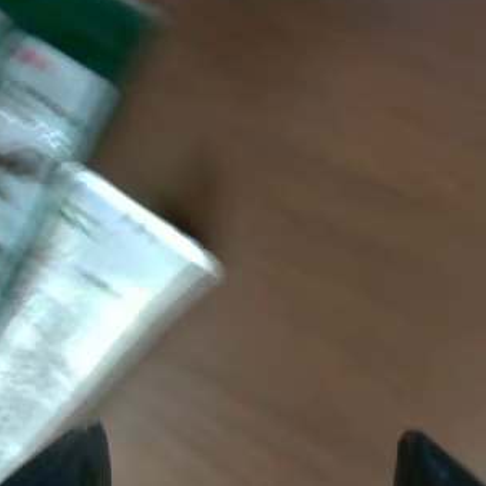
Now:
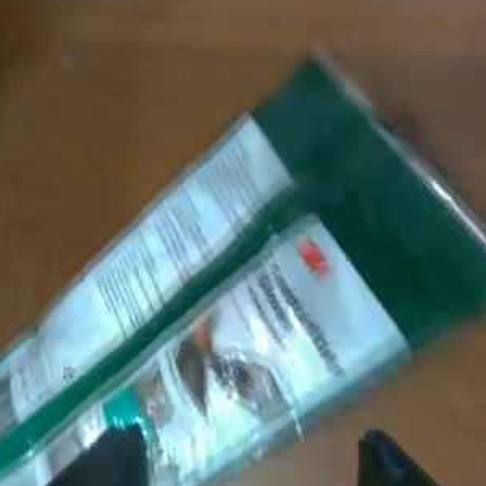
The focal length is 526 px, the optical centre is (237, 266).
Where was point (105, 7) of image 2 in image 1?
out of view
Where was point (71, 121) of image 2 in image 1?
out of view
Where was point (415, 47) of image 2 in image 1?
out of view
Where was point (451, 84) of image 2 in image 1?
out of view
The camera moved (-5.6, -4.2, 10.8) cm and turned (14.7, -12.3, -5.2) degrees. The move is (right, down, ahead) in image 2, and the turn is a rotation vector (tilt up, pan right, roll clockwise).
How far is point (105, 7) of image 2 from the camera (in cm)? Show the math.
In image 1: out of view, so can't triangulate
Depth by eye ≈ 36.2 cm
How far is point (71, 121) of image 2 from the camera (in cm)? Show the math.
In image 1: out of view, so can't triangulate
Depth by eye ≈ 35.1 cm
